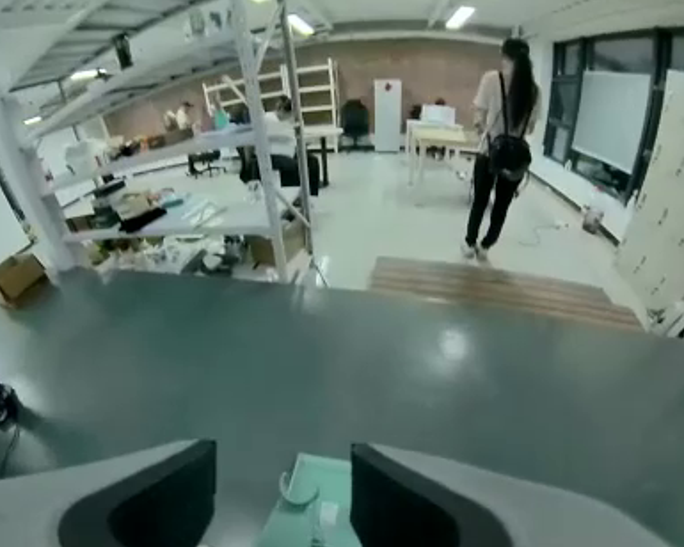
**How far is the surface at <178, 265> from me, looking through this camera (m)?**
1.747m, roughly.

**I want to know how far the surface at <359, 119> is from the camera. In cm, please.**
About 569.5cm from the camera.

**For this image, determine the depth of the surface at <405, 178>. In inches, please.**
About 164.1in.

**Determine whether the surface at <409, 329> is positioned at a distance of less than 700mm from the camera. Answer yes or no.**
No.

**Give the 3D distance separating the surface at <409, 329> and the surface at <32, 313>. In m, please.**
Best guess: 2.368m.

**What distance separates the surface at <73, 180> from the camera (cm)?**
About 118.8cm from the camera.

